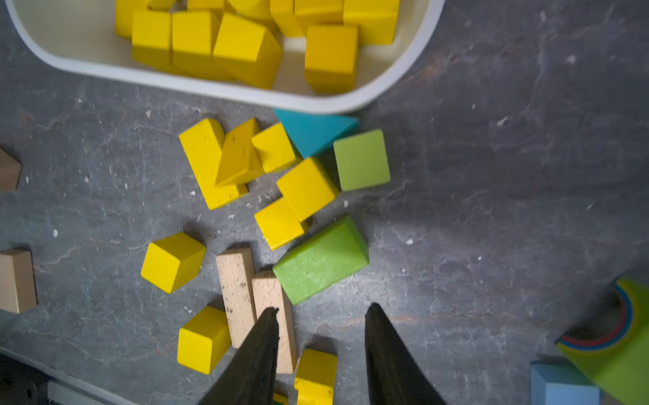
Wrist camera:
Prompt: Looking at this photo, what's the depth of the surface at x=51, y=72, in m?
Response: 0.216 metres

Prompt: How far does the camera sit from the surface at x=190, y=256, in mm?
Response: 183 millimetres

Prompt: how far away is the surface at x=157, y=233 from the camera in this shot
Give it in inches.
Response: 8.3 inches

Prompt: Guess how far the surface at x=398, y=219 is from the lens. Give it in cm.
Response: 16.8 centimetres

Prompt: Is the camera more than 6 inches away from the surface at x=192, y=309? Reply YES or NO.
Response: YES

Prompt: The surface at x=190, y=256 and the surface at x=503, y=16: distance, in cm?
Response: 27.0 centimetres

